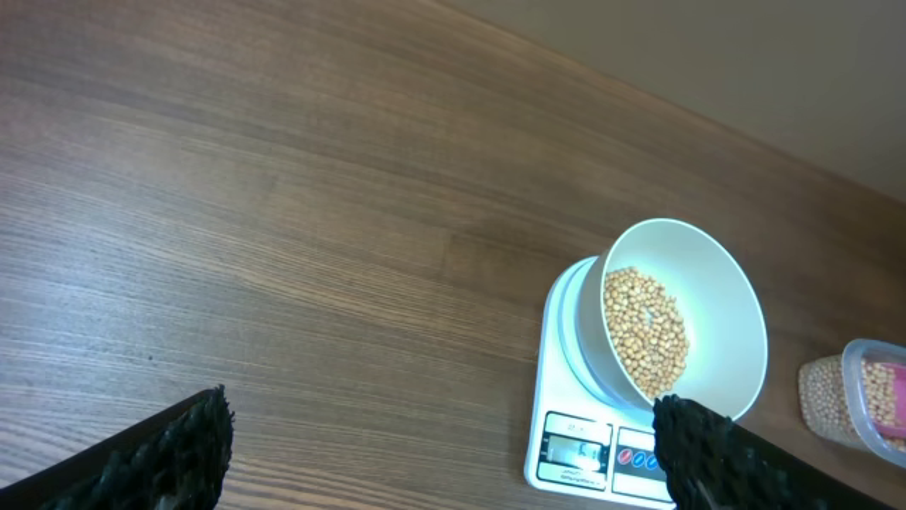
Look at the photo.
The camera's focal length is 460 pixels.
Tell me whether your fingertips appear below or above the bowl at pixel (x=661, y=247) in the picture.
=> Below.
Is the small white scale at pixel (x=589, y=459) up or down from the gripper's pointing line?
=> down
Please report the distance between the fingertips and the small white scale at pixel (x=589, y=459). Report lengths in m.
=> 0.342
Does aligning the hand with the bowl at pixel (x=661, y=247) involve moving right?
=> Yes.
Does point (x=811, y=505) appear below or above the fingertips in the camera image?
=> Below.
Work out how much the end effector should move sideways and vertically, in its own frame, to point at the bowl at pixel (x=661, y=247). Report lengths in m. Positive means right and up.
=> (0.186, -0.102)
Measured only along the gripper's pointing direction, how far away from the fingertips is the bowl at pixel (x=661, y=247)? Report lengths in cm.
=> 30.4
